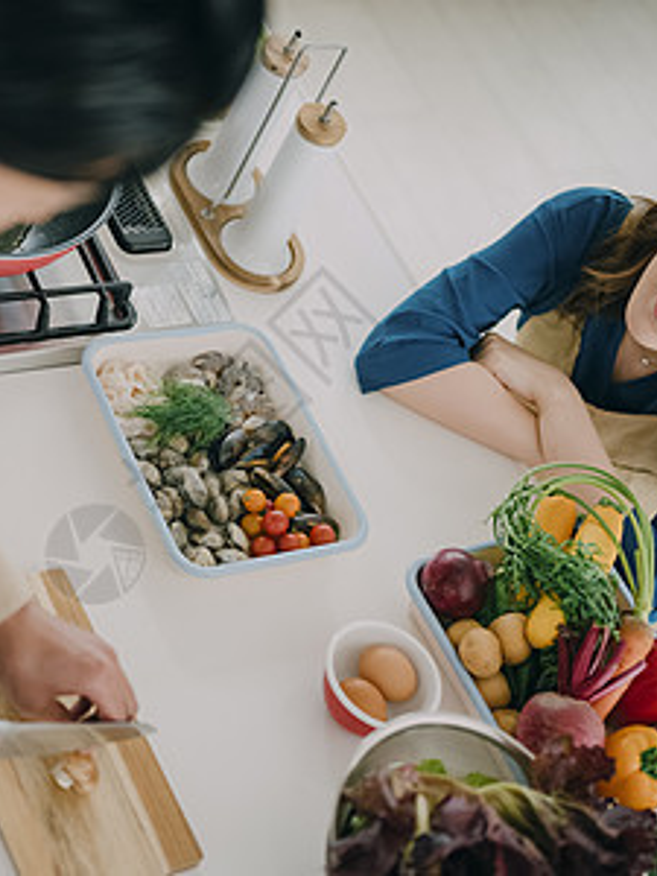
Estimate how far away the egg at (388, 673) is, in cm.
112.0
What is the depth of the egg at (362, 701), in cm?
109.2
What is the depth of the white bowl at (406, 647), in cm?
113.8
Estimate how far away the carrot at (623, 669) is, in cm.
108.8
